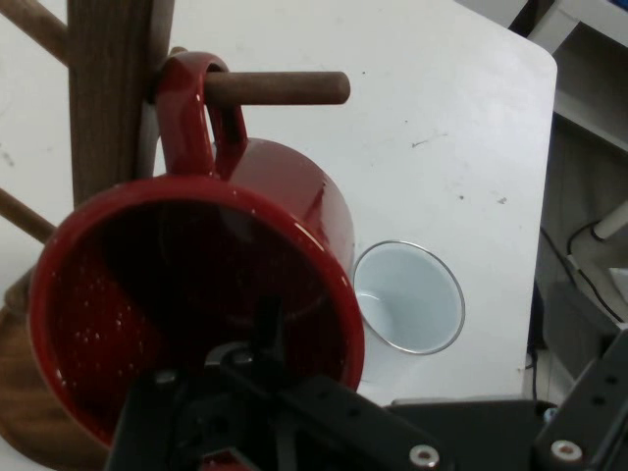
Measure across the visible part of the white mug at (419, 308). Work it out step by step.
True span ≈ 8.4 cm
Edges: (364, 253), (452, 341)
Span in the image = sqrt((452 - 364)^2 + (341 - 253)^2) = 124 px
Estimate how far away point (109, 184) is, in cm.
20.4
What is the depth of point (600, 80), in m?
1.374
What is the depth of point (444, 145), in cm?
61.3
